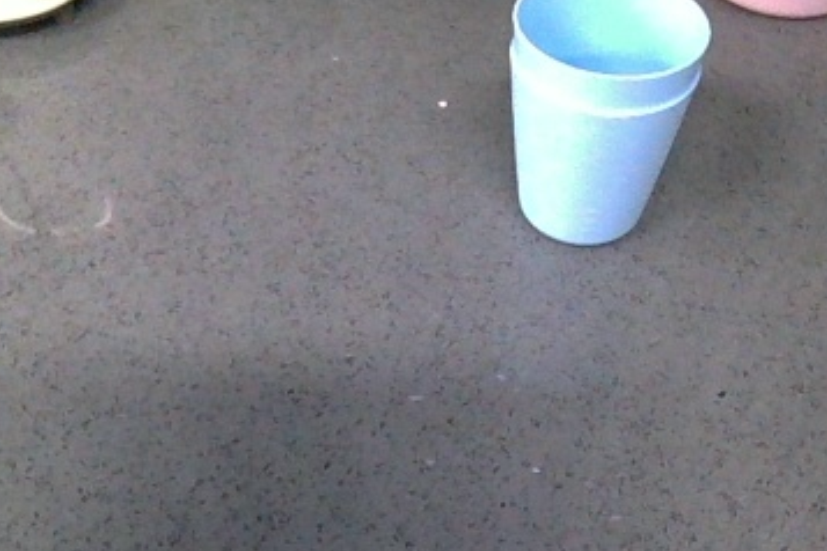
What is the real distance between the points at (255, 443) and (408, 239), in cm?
12.3
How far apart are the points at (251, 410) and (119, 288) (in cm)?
9.3
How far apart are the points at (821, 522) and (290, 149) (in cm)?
29.9
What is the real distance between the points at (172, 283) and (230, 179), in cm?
7.0
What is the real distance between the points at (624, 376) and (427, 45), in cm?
25.0
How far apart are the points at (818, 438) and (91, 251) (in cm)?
32.3
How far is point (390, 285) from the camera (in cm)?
40.1
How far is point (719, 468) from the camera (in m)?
0.347
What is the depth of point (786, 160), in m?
0.461
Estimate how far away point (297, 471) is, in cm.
34.2
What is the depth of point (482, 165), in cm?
45.3
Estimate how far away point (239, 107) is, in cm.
47.7
